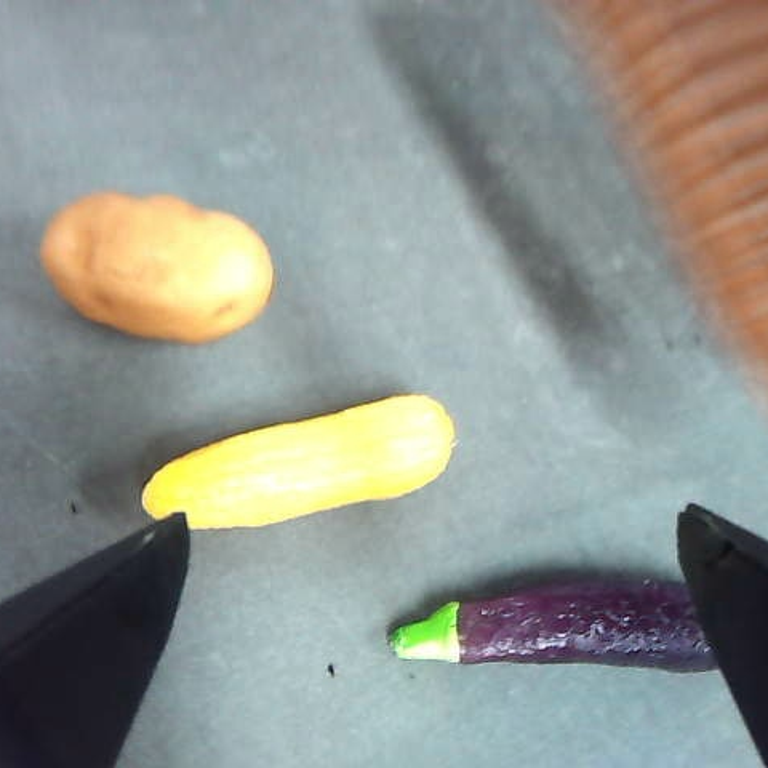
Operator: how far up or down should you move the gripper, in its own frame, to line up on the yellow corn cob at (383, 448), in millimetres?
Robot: Down by 62 mm.
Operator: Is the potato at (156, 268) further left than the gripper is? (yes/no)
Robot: Yes.
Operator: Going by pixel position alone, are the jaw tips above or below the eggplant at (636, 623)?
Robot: Above.
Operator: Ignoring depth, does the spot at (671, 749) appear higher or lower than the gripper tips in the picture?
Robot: Lower.
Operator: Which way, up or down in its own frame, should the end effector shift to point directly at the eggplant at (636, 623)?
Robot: Down.
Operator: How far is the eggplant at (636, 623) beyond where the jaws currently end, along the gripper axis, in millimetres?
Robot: ~151 mm.
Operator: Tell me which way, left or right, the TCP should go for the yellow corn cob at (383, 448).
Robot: Left.
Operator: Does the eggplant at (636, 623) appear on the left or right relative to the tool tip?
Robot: Right.
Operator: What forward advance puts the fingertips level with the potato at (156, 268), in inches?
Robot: ~7.1 in.
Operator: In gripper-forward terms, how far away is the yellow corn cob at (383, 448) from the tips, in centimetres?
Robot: ~16.6 cm.
